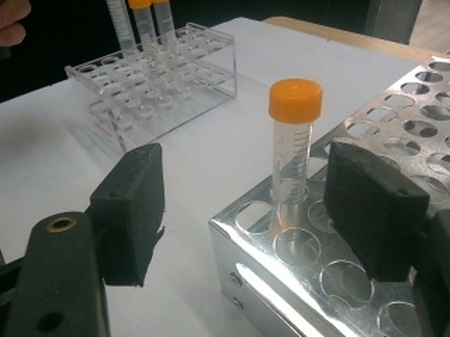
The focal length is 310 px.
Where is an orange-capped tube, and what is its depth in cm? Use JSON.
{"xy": [294, 94], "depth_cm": 11.8}
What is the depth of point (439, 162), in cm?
16.0
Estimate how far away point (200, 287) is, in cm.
19.7
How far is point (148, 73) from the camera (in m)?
0.28
